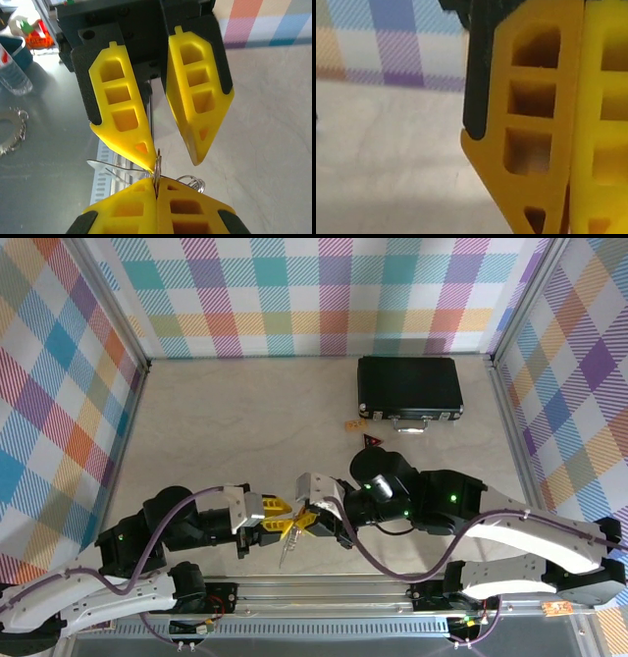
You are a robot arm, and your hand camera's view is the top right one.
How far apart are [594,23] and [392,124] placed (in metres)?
0.653

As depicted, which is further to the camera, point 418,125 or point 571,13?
point 418,125

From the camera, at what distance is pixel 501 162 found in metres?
0.096

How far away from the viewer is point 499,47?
0.322ft

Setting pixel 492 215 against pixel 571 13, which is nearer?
pixel 571 13

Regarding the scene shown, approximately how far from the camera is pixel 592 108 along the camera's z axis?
0.301ft

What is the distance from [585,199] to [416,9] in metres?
0.774

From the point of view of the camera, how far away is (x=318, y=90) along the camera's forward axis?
836 millimetres

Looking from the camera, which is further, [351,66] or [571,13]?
[351,66]

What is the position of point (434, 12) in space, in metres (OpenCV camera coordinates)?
(-0.067, -0.191, 0.816)

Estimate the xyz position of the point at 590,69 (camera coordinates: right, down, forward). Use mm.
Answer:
(25, -10, 92)

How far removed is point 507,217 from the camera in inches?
3.75

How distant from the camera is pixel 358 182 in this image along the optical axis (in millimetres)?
614

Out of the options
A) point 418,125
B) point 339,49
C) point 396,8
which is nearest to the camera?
point 418,125

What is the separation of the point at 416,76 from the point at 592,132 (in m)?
0.830

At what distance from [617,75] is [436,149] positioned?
58.2 centimetres

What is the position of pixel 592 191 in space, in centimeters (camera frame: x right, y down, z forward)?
(2.5, 1.6, 9.1)

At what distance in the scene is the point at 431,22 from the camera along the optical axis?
830 millimetres

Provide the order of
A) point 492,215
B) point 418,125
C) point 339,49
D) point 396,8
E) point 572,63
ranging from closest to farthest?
point 572,63, point 492,215, point 418,125, point 396,8, point 339,49

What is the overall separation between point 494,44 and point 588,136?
0.029 meters

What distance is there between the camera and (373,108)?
770 mm

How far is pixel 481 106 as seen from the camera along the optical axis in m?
0.098
